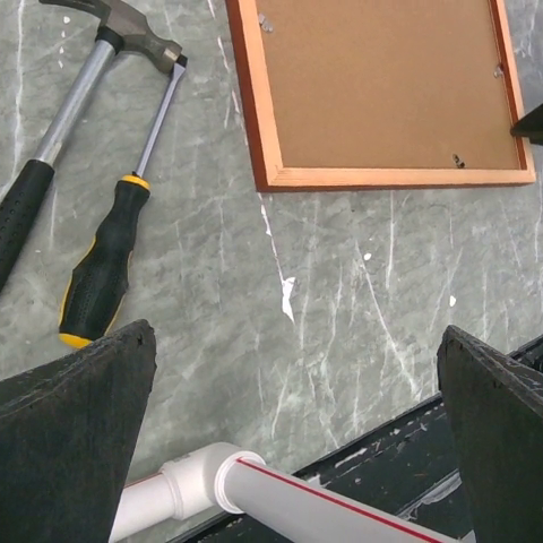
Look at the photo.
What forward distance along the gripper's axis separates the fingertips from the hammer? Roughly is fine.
22 cm.
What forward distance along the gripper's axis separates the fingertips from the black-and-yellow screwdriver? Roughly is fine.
8 cm.
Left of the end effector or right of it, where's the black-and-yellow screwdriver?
Left.
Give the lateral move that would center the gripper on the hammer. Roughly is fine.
11 cm to the left.
